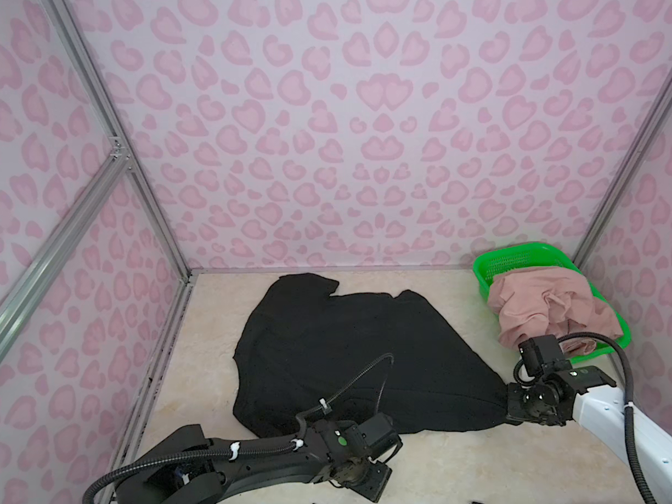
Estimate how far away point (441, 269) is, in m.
1.249
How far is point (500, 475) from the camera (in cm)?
85.3
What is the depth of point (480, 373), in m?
1.005
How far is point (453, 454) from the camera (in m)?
0.880
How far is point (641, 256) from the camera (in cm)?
100.4
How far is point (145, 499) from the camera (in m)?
0.446
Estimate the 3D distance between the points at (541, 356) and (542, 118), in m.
0.574
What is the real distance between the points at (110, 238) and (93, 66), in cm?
34.6
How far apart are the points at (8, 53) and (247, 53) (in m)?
0.395
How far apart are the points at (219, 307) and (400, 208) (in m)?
0.573
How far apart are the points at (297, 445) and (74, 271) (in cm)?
61.9
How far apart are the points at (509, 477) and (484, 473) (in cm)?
5.1
